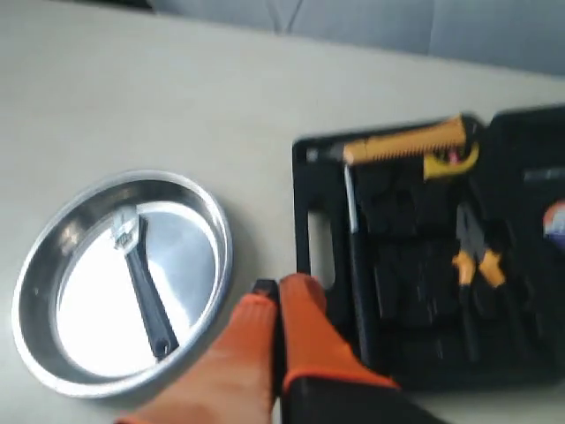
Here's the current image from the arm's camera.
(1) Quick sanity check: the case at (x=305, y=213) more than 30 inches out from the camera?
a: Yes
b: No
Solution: b
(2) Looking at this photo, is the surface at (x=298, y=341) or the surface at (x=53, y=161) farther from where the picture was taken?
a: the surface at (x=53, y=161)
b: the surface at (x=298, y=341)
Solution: a
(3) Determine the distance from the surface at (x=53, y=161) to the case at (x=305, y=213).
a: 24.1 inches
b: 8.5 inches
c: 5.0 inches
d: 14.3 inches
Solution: d
